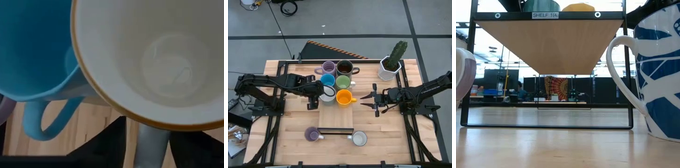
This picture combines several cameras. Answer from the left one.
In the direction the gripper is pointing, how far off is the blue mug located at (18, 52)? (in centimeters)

It's 3.6 cm.

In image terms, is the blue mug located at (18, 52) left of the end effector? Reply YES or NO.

YES

